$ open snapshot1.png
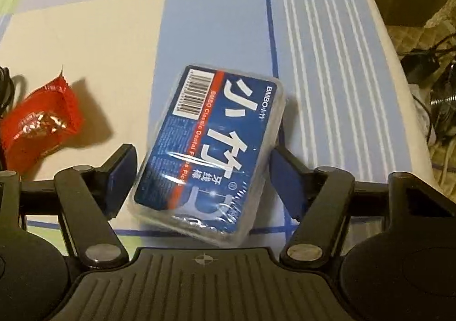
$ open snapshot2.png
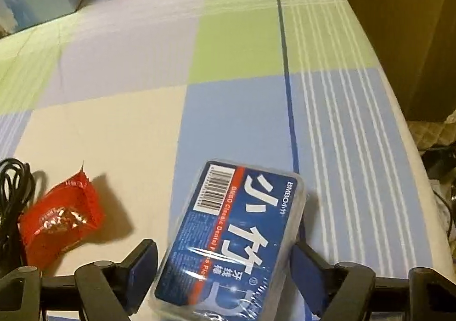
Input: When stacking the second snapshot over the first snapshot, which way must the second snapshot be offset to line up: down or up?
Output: up
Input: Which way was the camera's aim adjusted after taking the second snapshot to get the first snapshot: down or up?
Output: down
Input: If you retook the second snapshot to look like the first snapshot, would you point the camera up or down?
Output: down
